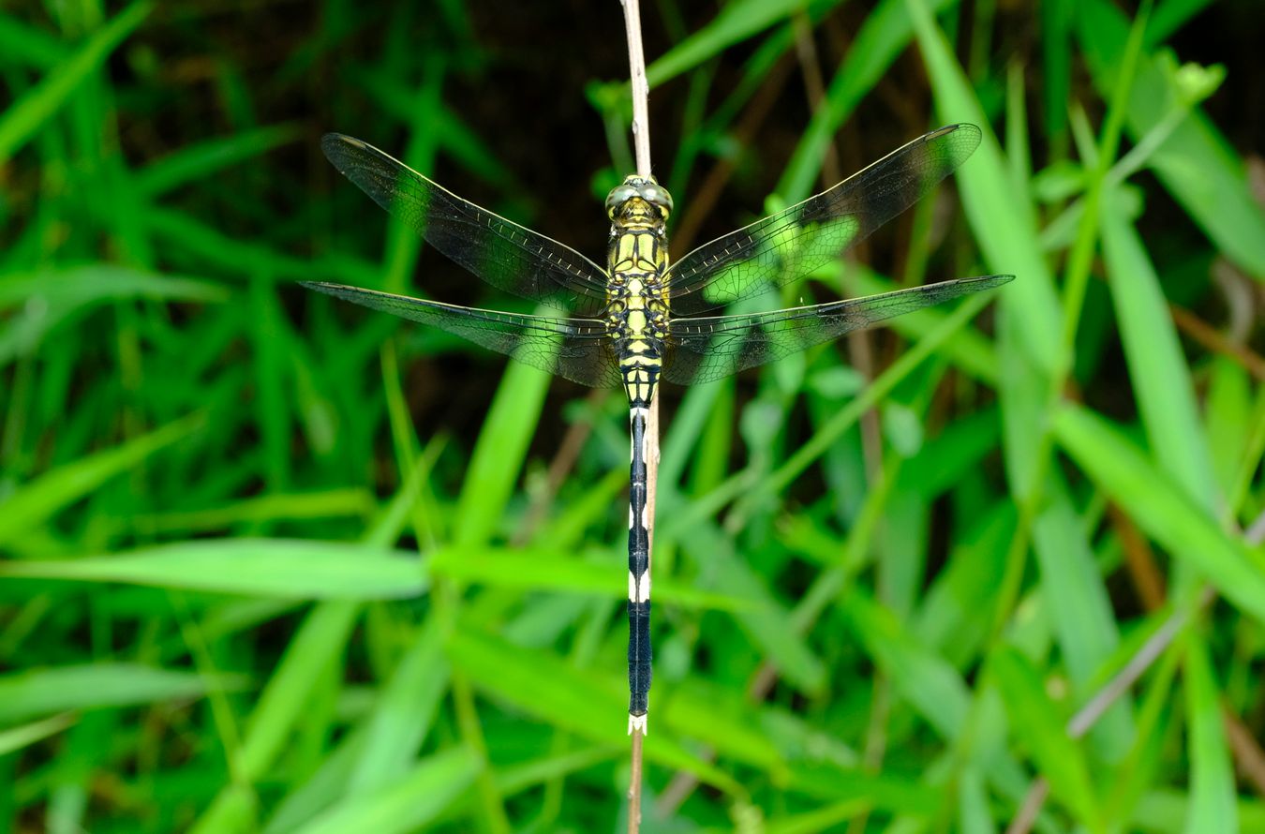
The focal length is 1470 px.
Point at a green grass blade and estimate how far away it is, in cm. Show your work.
Location: (1155, 358)
Endpoints: (1107, 197), (1206, 508)
Size in the image = √((1206 - 1107)² + (508 - 197)²) = 326 px
Physical size ≈ 4.0 cm
Depth = focal length · physical size / size in the image = 1470 · 4.0 / 326 = 18.0 cm
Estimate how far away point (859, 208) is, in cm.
16.9
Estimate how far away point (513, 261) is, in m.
0.179
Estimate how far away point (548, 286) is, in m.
0.181
